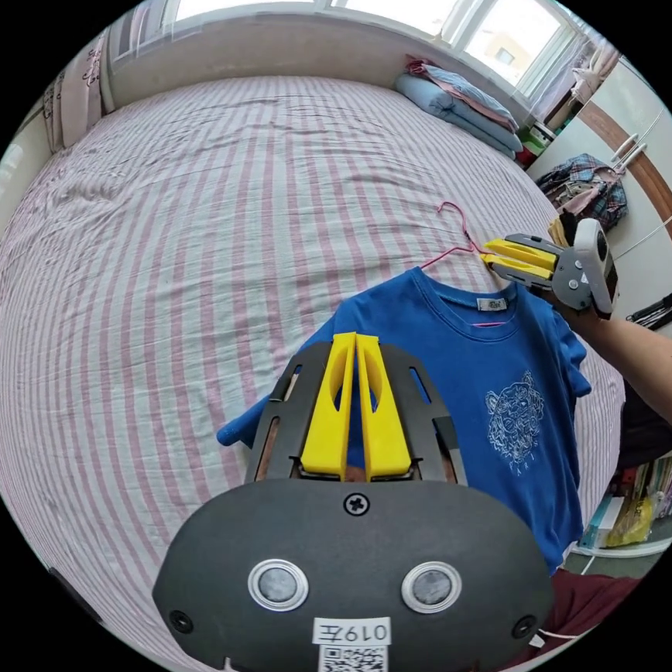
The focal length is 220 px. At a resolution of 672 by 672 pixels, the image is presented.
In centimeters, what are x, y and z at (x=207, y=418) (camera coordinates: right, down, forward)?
(-15.8, 10.0, 23.2)

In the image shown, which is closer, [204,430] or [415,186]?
[204,430]

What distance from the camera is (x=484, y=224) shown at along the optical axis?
453 millimetres

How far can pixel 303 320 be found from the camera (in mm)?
295

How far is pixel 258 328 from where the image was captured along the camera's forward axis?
0.913ft

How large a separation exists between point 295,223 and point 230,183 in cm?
17.4

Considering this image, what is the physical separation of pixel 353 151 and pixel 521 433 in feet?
2.387

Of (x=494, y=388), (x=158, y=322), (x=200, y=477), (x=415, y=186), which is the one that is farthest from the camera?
(x=415, y=186)

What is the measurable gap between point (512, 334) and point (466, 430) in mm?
226

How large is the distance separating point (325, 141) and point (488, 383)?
0.665 meters

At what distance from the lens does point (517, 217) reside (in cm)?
54.4

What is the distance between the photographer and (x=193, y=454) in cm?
21.4

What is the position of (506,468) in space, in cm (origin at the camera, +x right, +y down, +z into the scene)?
(28.8, 22.8, 25.9)

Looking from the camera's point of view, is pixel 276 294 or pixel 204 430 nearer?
pixel 204 430

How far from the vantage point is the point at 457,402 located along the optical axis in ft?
0.932

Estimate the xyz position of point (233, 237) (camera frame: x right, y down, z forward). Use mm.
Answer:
(-163, -154, 304)

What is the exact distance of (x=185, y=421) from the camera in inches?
8.82

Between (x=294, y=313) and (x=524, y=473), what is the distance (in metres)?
0.495

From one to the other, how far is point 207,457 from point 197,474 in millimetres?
29

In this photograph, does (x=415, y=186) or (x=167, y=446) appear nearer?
(x=167, y=446)

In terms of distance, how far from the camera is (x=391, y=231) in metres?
0.367

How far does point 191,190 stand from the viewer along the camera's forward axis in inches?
12.49

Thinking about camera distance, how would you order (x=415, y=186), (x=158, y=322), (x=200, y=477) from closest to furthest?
(x=200, y=477) < (x=158, y=322) < (x=415, y=186)
